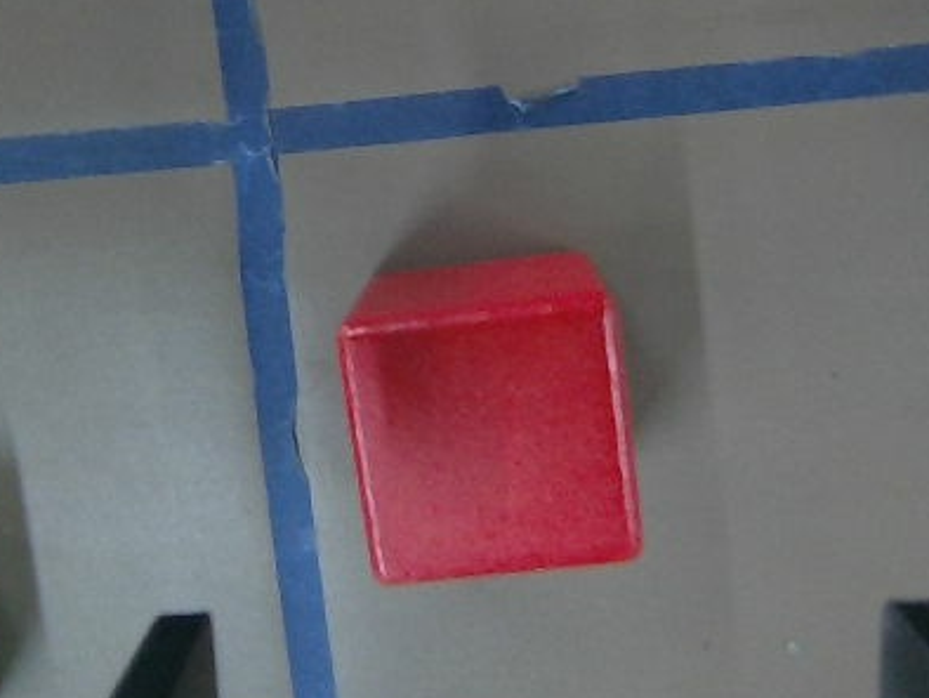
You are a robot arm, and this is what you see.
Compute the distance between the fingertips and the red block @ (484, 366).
I'd put it at 1.9 in.
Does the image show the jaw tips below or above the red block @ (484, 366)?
In the image, the jaw tips are below the red block @ (484, 366).
